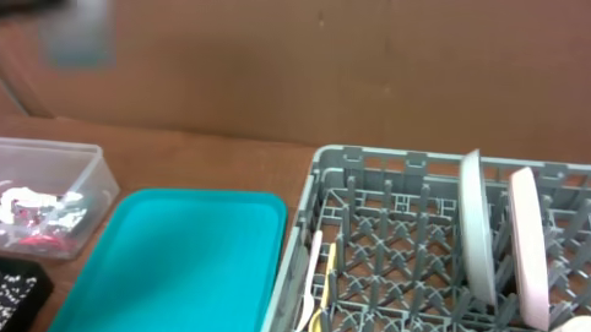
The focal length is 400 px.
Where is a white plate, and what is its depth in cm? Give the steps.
Pixel: (475, 221)
Edge pixels: (467, 154), (483, 300)
Span in the image = √((483 − 467)² + (300 − 154)²) = 147 px
Physical span ≈ 15.6 cm
Depth = focal length × physical span ÷ span in the image = 400 × 15.6 ÷ 147 = 42.4 cm
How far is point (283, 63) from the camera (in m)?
0.65
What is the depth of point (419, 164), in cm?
58.4
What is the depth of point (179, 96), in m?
0.77
